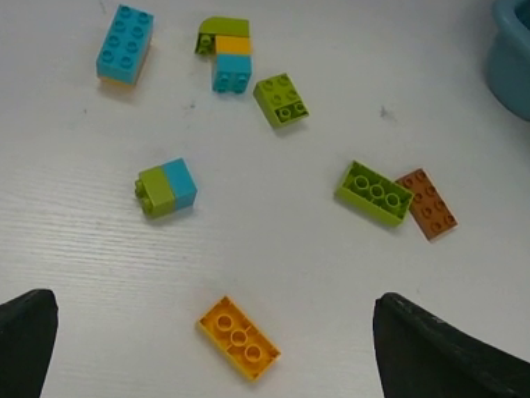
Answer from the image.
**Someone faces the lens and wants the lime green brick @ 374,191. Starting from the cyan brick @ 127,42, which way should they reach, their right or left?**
left

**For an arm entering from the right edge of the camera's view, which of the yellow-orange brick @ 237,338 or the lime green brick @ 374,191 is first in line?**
the lime green brick

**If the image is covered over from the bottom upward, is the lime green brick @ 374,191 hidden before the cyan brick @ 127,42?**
yes

